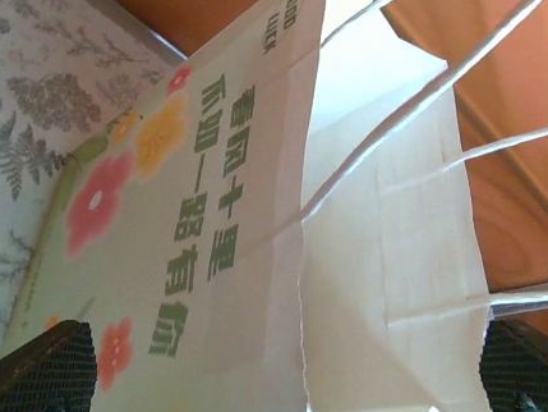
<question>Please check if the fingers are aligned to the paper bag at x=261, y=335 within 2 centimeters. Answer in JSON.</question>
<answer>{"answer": false}</answer>
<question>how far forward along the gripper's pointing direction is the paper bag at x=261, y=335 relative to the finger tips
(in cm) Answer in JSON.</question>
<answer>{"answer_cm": 3.8}</answer>
